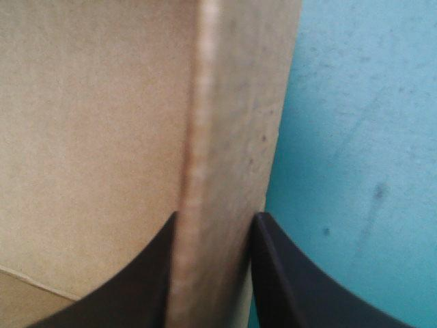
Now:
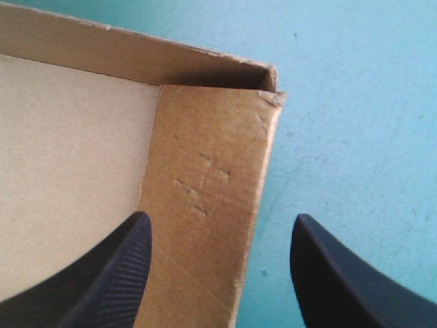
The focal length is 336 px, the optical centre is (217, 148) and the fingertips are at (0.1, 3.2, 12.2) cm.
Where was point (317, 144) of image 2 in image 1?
[403, 70]
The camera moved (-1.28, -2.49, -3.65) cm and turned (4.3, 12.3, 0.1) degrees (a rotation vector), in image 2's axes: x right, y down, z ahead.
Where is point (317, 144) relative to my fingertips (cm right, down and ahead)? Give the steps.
Match in image 1: (403, 70)
Lens distortion: small
Corrected for the turn = (403, 70) rotated by (-4.3, -12.3, -0.1) degrees = (316, 102)
Parallax in y = 102 - 144 = -42 px
Pixels from centre = 102 - 148 = -46 px
Depth = (focal length * move down - pixels from centre * move ahead) / parallax = (336 * (-2.49) - (-46) * (-3.65)) / (-42) = (-836.64 - 167.9) / (-42) = -1004.54 / (-42) = 23.9 cm
Right of the camera = (x - centre x) * depth / focal length = (317 - 217) * 23.9 / 336 = 7.1 cm
Down from the camera = (y - centre y) * depth / focal length = (144 - 148) * 23.9 / 336 = -0.3 cm
Offset = (right, down, depth) - fingertips = (7.1, -0.3, 23.9) - (0.1, 3.2, 12.2) = (7.0, -3.5, 11.7) cm
Is that point where the fingertips would close? no
